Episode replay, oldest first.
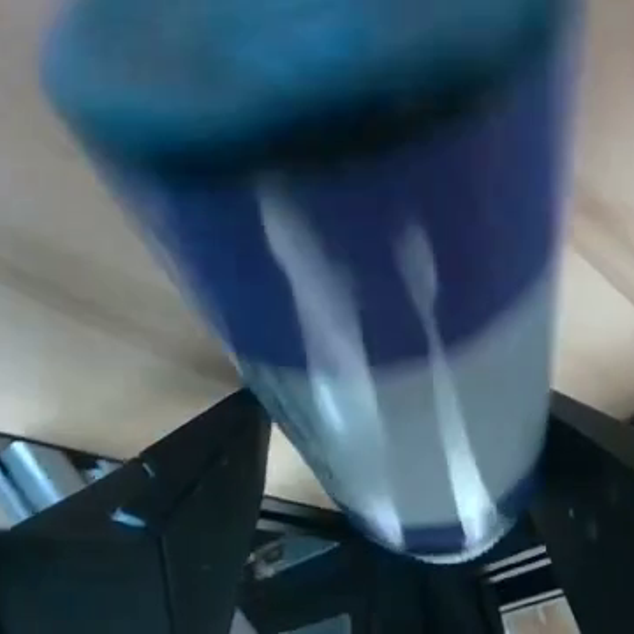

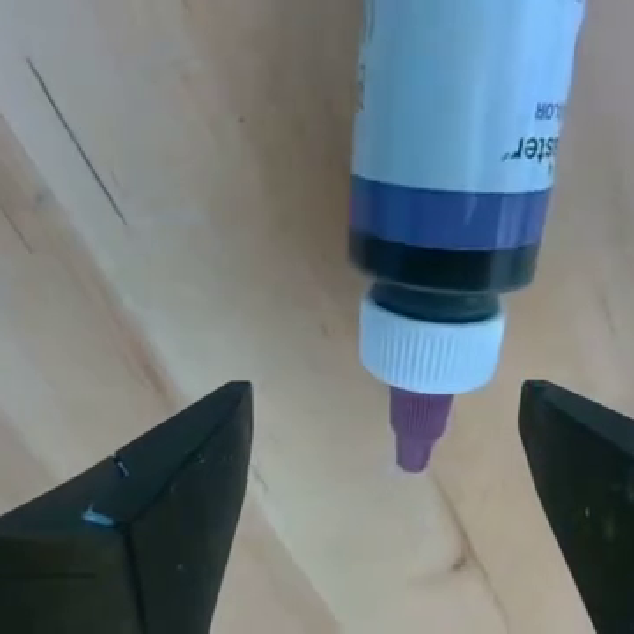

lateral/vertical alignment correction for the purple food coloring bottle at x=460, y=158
To face the purple food coloring bottle at x=460, y=158 head-on, the hand should translate 0.7cm right and 4.7cm up.

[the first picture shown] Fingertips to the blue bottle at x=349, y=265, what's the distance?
The blue bottle at x=349, y=265 lies roughly 5.5cm from the fingertips.

